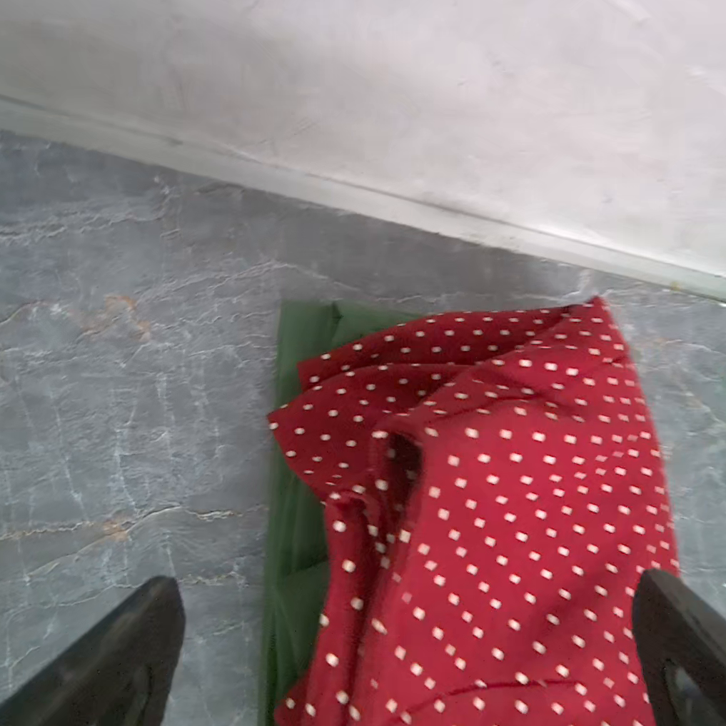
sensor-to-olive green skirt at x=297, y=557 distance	234 mm
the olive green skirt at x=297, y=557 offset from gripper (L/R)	left by 55 mm
